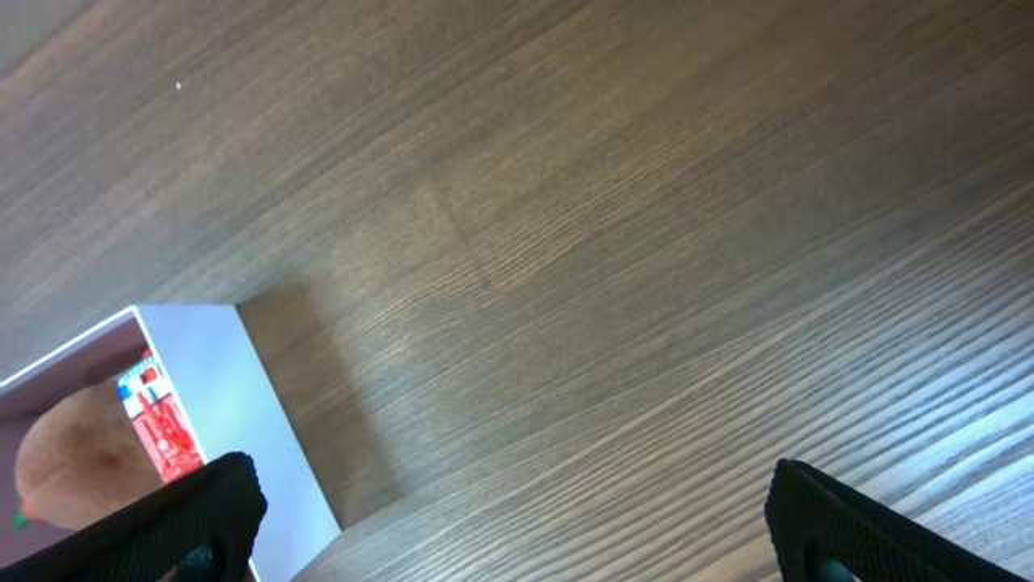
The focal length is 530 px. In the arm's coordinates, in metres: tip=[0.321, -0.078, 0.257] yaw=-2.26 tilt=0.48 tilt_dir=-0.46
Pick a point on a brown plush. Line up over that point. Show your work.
Brown plush: at (84, 469)
Where the gripper would land: (560, 355)
Error right in the picture ≈ -0.296 m
Error up in the picture ≈ -0.072 m
Picture right, in the arm's axes = (cos(yaw), sin(yaw)) = (cos(-2.26), sin(-2.26)) = (-0.636, -0.772)
Picture up, in the arm's axes = (-sin(yaw), cos(yaw)) = (0.772, -0.636)
Move = error right × picture right + error up × picture up = -0.296 × (-0.636, -0.772) + (-0.072) × (0.772, -0.636) = (0.133, 0.274) m
Goal = tip + move = (0.321, -0.078) + (0.133, 0.274) = (0.454, 0.196) m
Length of the move = √(0.133² + 0.274²) = 0.305 m
Lined up already (within 0.02 m)? 0.305 ≥ 0.02, so no
